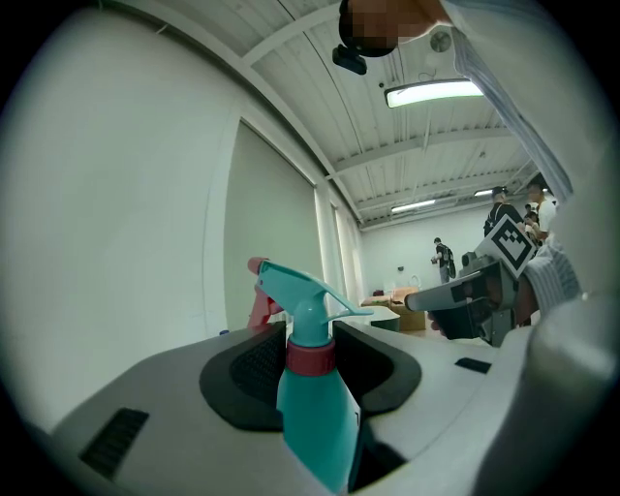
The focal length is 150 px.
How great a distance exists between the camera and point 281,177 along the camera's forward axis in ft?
5.069

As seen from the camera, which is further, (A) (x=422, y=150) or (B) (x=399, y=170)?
(B) (x=399, y=170)

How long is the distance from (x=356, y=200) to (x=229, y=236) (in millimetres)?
3735

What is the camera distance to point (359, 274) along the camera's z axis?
154.96 inches

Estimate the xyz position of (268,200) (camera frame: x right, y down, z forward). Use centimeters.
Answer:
(-38.3, -45.0, 128.1)

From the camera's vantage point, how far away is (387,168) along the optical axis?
2.541 metres

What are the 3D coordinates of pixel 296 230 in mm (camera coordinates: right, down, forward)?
(-153, -212, 1631)

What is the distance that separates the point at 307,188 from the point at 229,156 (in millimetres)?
1579

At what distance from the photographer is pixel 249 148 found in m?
1.135

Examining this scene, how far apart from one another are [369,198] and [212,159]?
3.953m

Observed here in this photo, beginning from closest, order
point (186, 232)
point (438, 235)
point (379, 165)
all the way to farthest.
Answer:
point (186, 232), point (379, 165), point (438, 235)

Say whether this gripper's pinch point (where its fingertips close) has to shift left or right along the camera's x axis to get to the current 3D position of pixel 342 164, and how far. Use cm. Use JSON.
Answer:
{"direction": "right", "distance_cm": 55.0}

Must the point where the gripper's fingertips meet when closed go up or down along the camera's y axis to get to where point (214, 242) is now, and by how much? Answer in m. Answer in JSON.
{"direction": "up", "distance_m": 0.081}

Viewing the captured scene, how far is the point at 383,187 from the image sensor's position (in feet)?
10.687

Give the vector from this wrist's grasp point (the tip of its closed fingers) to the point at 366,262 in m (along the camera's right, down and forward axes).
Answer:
(1.892, 0.394, 4.645)

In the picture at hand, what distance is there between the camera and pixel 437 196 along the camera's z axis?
342.7 centimetres

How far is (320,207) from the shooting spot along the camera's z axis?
7.685 ft

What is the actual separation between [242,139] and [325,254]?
174.0 centimetres

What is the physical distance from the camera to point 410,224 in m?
4.165

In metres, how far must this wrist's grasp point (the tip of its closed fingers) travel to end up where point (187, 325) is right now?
0.601

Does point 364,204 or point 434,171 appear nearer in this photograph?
point 434,171

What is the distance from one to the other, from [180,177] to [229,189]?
0.441 m

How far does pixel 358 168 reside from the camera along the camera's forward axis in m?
2.274

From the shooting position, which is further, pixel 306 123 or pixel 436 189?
pixel 436 189

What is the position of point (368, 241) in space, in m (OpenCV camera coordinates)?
(1.974, -0.244, 4.769)

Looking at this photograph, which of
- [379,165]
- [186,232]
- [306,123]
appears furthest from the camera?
[379,165]

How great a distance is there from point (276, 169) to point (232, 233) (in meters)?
1.009
